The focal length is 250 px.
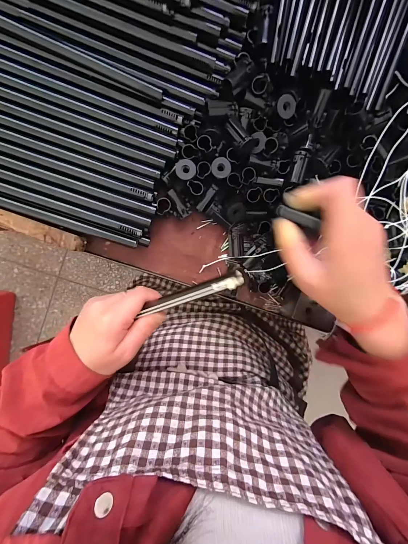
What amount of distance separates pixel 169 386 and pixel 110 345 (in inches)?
4.42

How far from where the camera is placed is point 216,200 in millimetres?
303

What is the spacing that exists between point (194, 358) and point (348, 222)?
24.9 centimetres

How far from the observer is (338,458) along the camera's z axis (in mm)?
265

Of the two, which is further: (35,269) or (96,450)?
(35,269)

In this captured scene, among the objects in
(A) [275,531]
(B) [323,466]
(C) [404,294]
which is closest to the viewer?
(A) [275,531]

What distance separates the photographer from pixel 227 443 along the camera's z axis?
20.0cm

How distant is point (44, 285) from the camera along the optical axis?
0.988m

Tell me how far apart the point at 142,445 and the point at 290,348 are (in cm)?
29.9

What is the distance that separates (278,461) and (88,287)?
3.176 feet

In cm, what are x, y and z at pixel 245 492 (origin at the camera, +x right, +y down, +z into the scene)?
(2.8, 14.8, 16.8)

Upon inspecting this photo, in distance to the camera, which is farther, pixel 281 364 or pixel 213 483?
pixel 281 364

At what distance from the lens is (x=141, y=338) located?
0.788 feet

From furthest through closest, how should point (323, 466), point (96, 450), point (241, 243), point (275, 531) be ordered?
point (241, 243) → point (323, 466) → point (96, 450) → point (275, 531)

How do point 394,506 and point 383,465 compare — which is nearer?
point 394,506

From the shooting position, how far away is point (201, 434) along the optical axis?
0.657 feet

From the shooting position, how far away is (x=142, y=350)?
14.24 inches

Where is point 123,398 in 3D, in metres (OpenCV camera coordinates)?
(-0.093, 0.147, 0.293)

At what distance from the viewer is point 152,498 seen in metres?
0.161

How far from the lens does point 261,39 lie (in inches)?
9.93

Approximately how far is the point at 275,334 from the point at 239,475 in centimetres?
26.1

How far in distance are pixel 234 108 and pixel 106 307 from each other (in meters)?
0.242

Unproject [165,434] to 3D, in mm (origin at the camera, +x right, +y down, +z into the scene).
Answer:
(-31, 131, 202)
